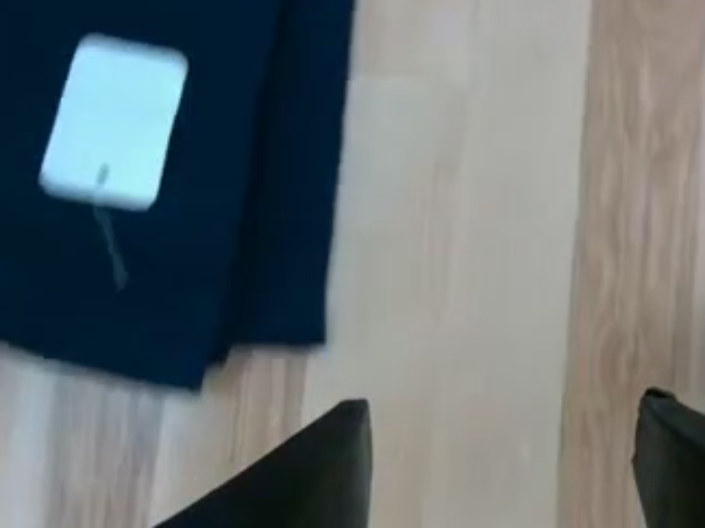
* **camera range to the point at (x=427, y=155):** 0.248 metres.
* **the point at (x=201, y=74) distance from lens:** 0.239 metres.
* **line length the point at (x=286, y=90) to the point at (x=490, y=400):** 0.125 metres.
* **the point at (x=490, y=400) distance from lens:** 0.234 metres.
